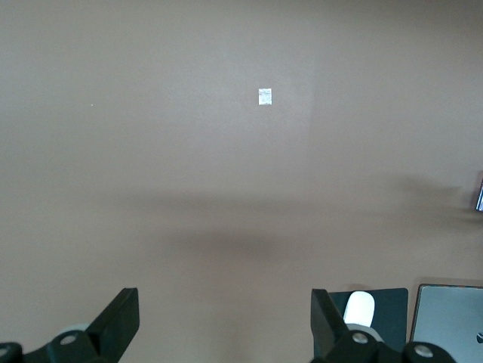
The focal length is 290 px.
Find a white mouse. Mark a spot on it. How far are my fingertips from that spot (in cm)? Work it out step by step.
Where the fingertips would meet: pixel (225, 295), depth ≈ 16.4 cm
White mouse: pixel (360, 308), depth ≈ 61.2 cm
Ahead = object depth - fingertip depth = 61.2 - 16.4 = 44.8 cm
Right of the fingertips ≈ 25.6 cm
Down from the fingertips ≈ 19.9 cm
Straight-line distance = √(ahead² + right² + down²) = √(44.8² + 25.6² + 19.9²) = 55.3 cm
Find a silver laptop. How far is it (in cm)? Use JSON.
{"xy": [449, 321], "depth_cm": 62.8}
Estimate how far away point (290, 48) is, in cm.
54.1
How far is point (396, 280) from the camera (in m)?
0.619
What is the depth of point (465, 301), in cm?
62.2
